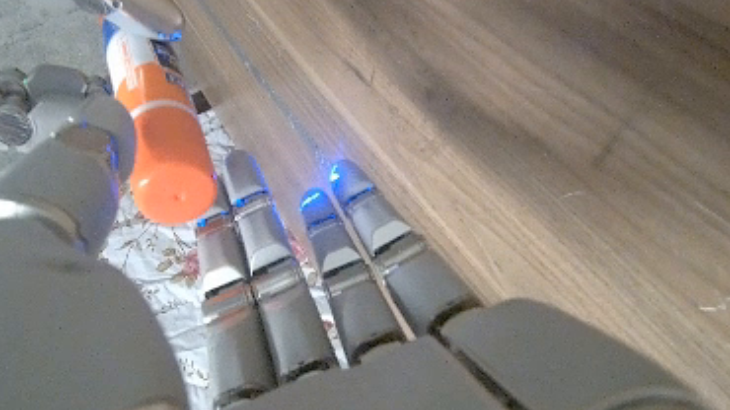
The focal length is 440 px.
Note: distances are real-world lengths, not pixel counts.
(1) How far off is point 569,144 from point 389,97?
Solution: That's roughly 0.121 m.
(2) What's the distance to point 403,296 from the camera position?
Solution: Close to 0.116 m.
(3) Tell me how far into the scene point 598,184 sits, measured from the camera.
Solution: It's roughly 0.184 m from the lens.
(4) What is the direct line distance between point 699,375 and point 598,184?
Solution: Somewhere around 0.074 m.
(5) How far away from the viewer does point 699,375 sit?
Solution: I'd estimate 0.178 m.
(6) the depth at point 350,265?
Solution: 0.131 m or so.
